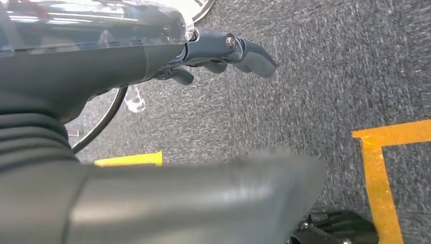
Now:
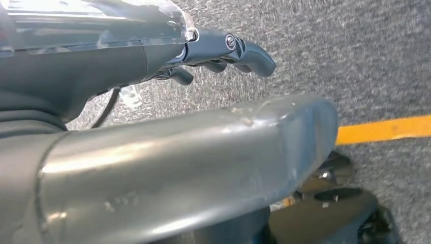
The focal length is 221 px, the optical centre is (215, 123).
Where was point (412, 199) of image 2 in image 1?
out of view
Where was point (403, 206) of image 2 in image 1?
out of view
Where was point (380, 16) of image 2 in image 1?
out of view
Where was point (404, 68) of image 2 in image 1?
out of view
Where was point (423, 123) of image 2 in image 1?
out of view
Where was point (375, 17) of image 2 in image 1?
out of view
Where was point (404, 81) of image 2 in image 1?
out of view
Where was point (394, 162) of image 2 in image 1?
out of view
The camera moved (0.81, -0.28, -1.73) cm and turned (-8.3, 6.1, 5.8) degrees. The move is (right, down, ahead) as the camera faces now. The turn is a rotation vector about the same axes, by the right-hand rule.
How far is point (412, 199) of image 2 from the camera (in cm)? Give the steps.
Same point in image 1: out of view, so can't triangulate
Depth ≈ 21.9 cm
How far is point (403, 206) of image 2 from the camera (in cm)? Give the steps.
Same point in image 1: out of view, so can't triangulate
Depth ≈ 22.3 cm
